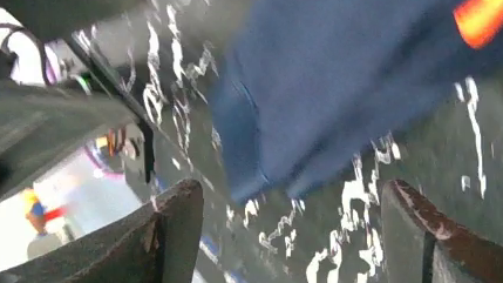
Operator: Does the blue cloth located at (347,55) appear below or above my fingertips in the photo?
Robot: above
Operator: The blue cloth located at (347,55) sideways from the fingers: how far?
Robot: right by 2.1 centimeters
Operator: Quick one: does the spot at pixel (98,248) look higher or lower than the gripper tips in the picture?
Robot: lower
